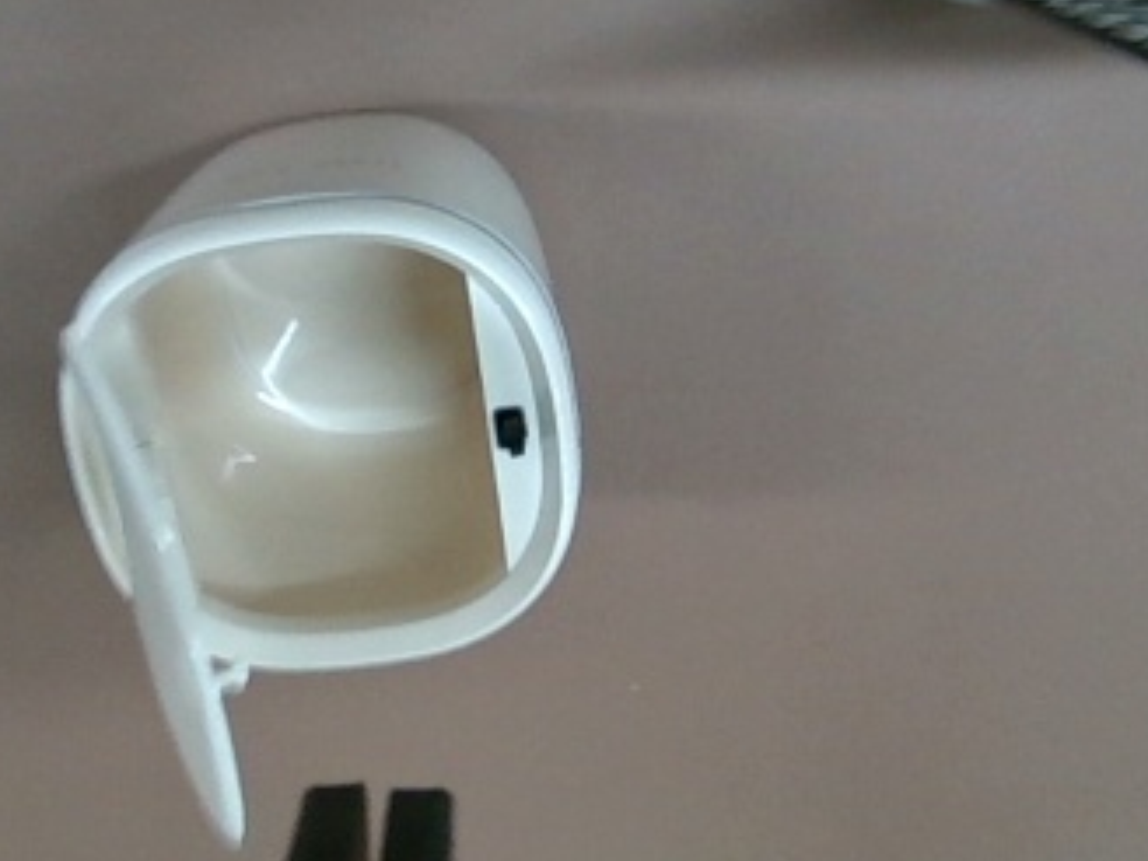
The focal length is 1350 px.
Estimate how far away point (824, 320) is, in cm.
49.6
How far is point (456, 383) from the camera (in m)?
0.493
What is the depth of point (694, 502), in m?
0.526
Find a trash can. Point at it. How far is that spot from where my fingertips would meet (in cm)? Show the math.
Where the fingertips would meet: pixel (389, 826), depth ≈ 15.5 cm
Trash can: pixel (323, 432), depth ≈ 50.3 cm
Forward = object depth - fingertip depth = 50.3 - 15.5 = 34.8 cm
Right of the fingertips ≈ -4.6 cm
Down from the fingertips ≈ -2.7 cm
Straight-line distance = sqrt(forward^2 + right^2 + down^2) = sqrt(34.8^2 + (-4.6)^2 + (-2.7)^2) = 35.2 cm
